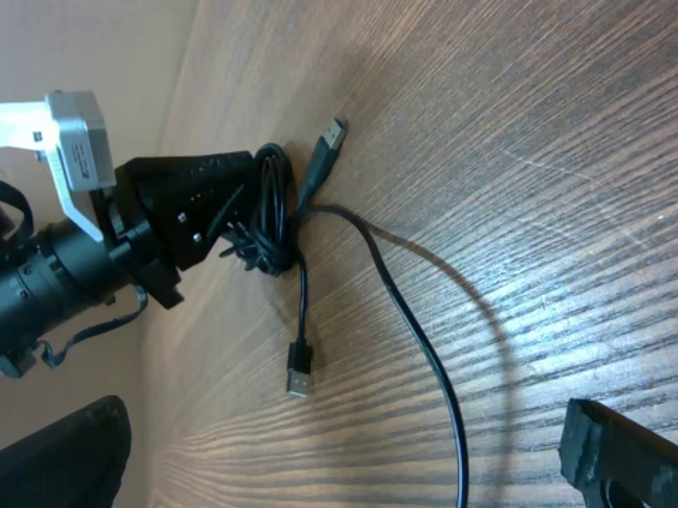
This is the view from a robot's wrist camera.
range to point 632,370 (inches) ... 4.4
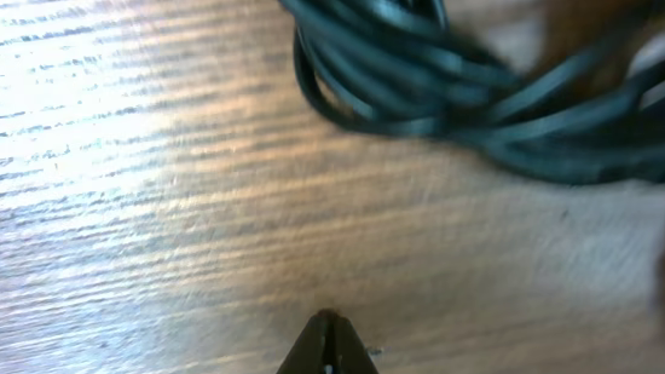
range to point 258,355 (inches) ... 3.8
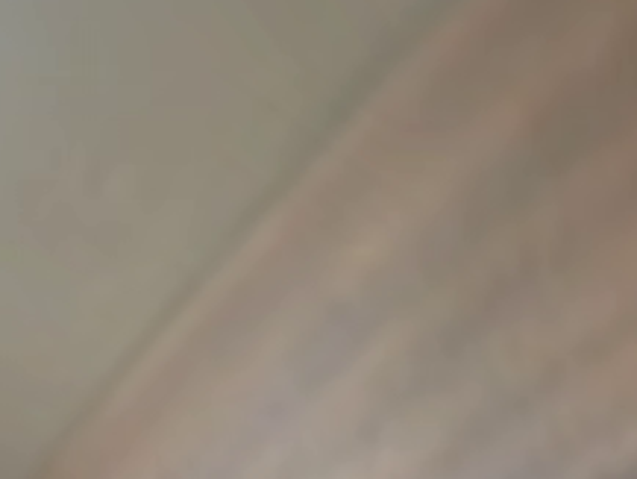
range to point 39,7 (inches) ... 25.6
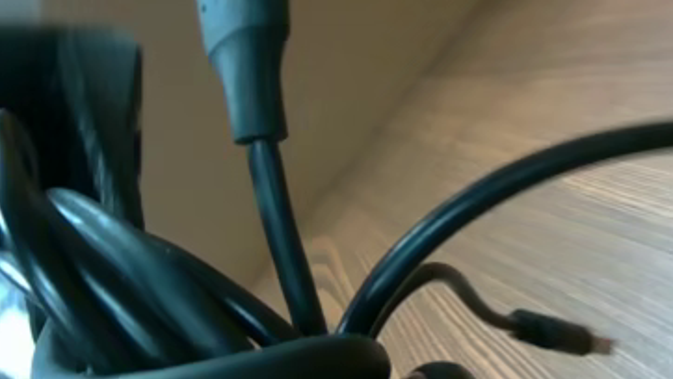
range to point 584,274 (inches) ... 15.8
